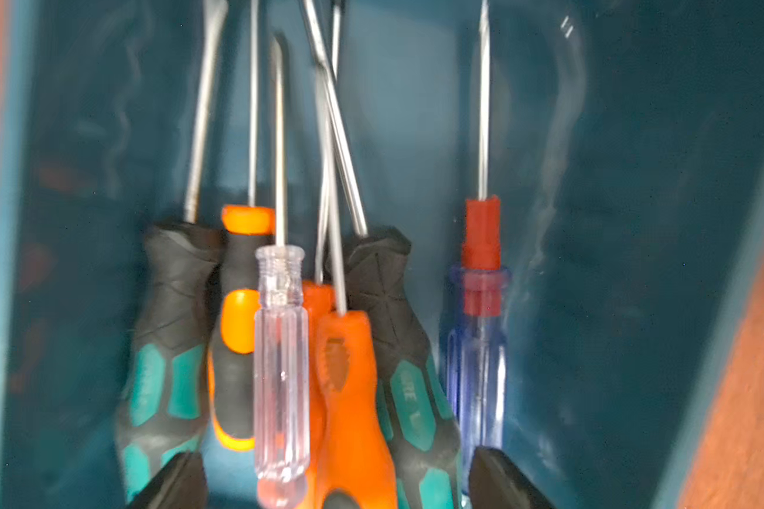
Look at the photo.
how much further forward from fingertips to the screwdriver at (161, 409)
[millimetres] Roughly 28 millimetres
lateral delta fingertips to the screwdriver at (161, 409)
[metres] 0.059 metres left
